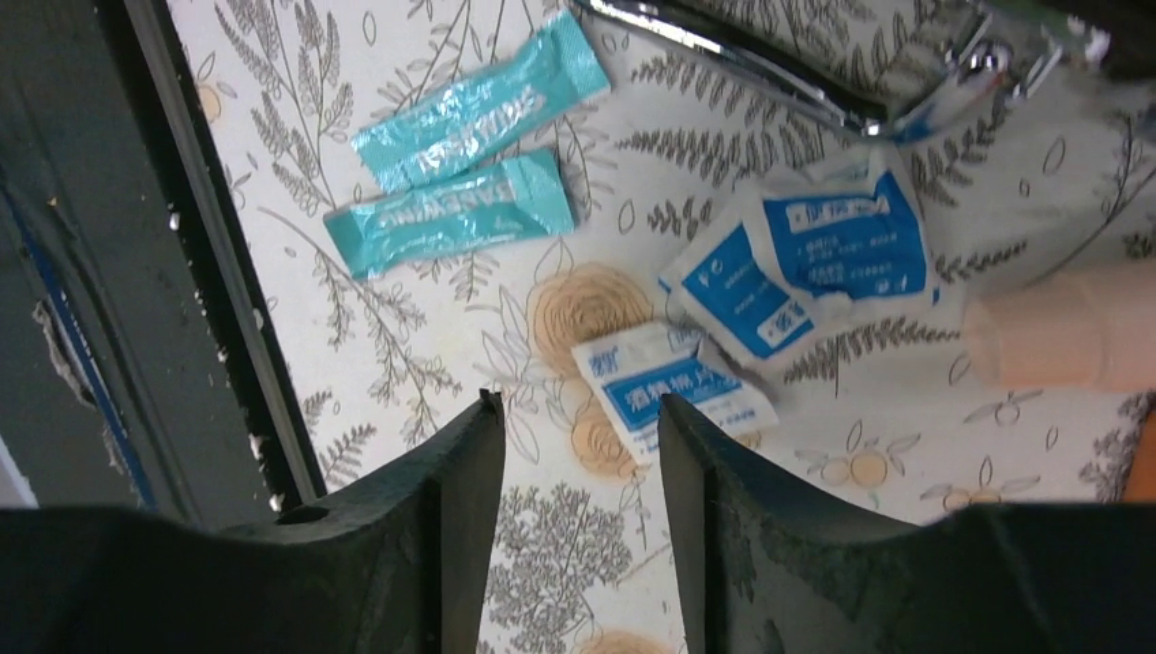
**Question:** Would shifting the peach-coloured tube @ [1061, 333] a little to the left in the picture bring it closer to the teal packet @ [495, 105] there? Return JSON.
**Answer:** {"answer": "yes"}

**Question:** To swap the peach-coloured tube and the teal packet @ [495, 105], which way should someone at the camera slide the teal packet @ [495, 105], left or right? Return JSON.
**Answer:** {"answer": "right"}

